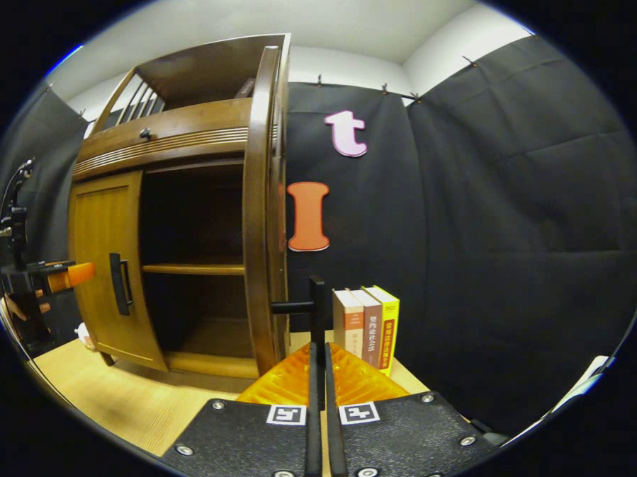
Looking at the point at (151, 323) and the point at (453, 123), what sits nearer the lens is the point at (151, 323).
The distance from the camera to the point at (408, 80) is 151.0 centimetres.
Along the camera's viewing axis, the point at (292, 201) is 99.9 centimetres out.
